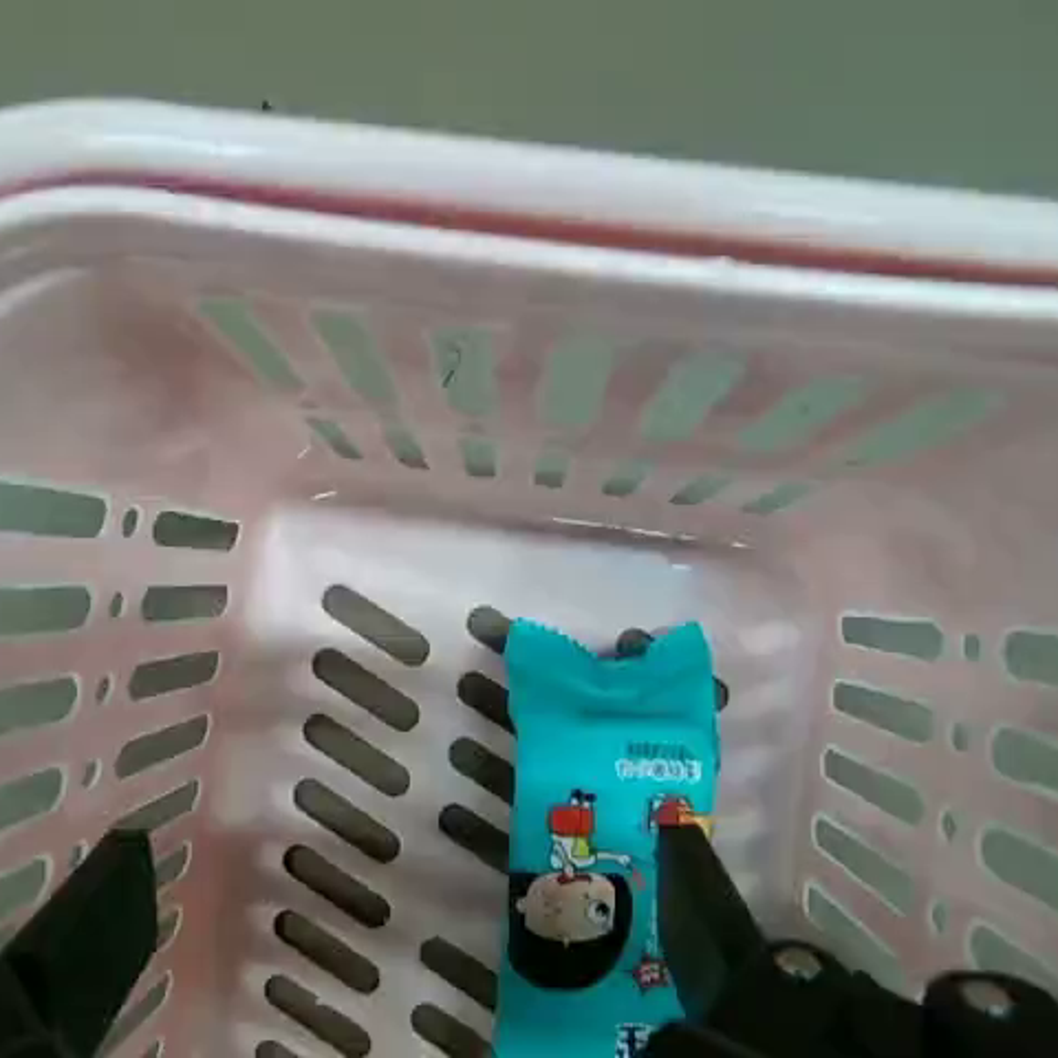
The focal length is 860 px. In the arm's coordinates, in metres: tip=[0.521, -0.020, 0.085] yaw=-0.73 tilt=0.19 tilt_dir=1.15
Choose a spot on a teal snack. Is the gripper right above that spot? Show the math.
Teal snack: pixel (609, 860)
Where the gripper would land: (447, 751)
Gap right in the picture ≈ 0.040 m
Gap up in the picture ≈ -0.018 m
Picture right, in the arm's axes = (cos(yaw), sin(yaw)) = (cos(-0.73), sin(-0.73)) = (0.745, -0.667)
Picture up, in the arm's axes = (-sin(yaw), cos(yaw)) = (0.667, 0.745)
Move = gap right × picture right + gap up × picture up = 0.040 × (0.745, -0.667) + (-0.018) × (0.667, 0.745) = (0.018, -0.040) m
Target = tip + move = (0.521, -0.020) + (0.018, -0.040) = (0.539, -0.060) m
Length of the move = √(0.018² + (-0.040)²) = 0.044 m
Lined up (within 0.02 m)? 0.044 ≥ 0.02, so no
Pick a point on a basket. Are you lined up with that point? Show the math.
Basket: pixel (413, 197)
Where the gripper would land: (447, 751)
Gap right in the picture ≈ 0.010 m, after correcting for the viewing angle (in raw pixels, the point is left of the landing spot)
Gap up in the picture ≈ 0.084 m
Picture right, in the arm's axes = (cos(yaw), sin(yaw)) = (cos(-0.73), sin(-0.73)) = (0.745, -0.667)
Picture up, in the arm's axes = (-sin(yaw), cos(yaw)) = (0.667, 0.745)
Move = gap right × picture right + gap up × picture up = 0.010 × (0.745, -0.667) + 0.084 × (0.667, 0.745) = (0.063, 0.056) m
Target = tip + move = (0.521, -0.020) + (0.063, 0.056) = (0.584, 0.036) m
Length of the move = √(0.063² + 0.056²) = 0.084 m
Lined up (within 0.02 m)? 0.084 ≥ 0.02, so no
